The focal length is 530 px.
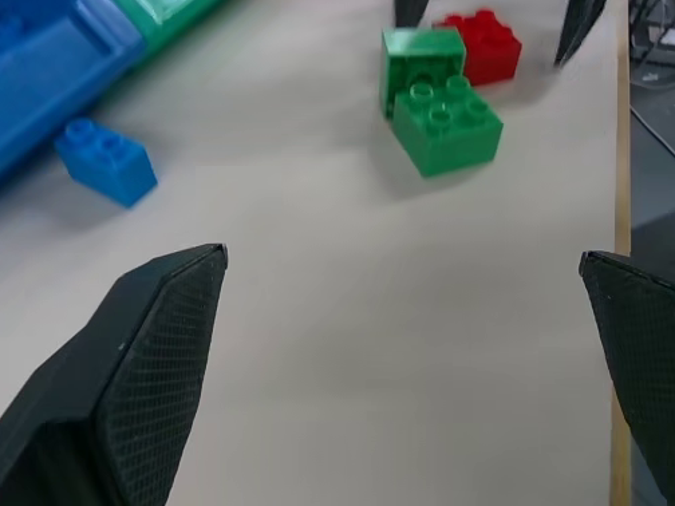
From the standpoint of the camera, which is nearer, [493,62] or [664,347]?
[664,347]

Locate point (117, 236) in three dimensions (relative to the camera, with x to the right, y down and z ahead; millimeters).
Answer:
(-76, -6, 188)

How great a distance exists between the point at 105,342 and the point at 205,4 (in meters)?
0.218

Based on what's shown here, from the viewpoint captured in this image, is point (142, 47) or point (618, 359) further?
point (142, 47)

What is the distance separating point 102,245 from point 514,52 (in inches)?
7.39

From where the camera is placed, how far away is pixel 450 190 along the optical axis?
0.638ft

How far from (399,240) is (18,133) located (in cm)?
13.1

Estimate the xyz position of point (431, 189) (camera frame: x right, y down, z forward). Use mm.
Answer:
(35, -24, 195)

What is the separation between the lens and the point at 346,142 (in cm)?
21.5

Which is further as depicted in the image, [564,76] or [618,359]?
[564,76]

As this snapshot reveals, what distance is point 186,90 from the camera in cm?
24.1

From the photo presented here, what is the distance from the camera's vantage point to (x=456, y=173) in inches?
7.89

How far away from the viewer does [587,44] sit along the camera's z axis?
0.827 feet

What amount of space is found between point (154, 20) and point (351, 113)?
0.089m

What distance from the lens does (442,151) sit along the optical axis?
0.193m

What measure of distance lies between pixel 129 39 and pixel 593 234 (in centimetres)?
18.7

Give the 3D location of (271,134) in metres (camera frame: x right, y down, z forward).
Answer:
(-0.027, -0.049, 0.220)

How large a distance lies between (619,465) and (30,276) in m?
0.182

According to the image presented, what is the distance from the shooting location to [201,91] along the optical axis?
24.0cm

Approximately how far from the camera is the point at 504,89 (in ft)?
0.767

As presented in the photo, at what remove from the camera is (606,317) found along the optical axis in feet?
0.305
